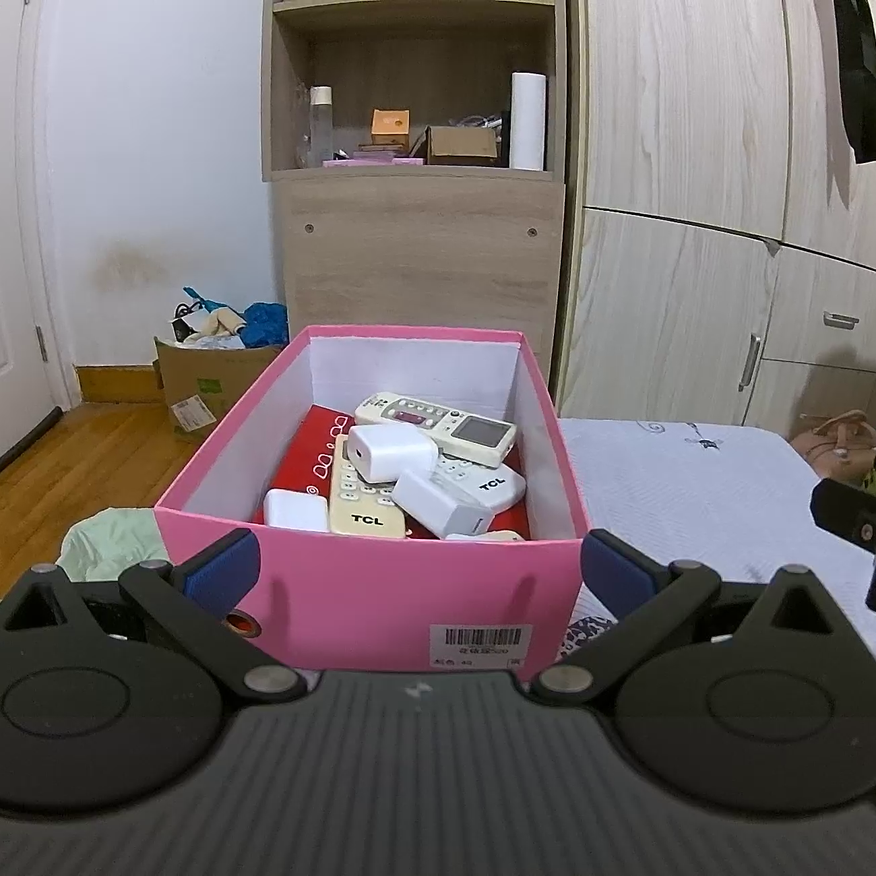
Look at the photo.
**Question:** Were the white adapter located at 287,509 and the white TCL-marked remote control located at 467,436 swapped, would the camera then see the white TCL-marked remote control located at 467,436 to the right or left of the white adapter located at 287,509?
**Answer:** Left.

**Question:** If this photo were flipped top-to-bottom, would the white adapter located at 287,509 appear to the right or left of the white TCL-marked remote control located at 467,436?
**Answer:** Left.

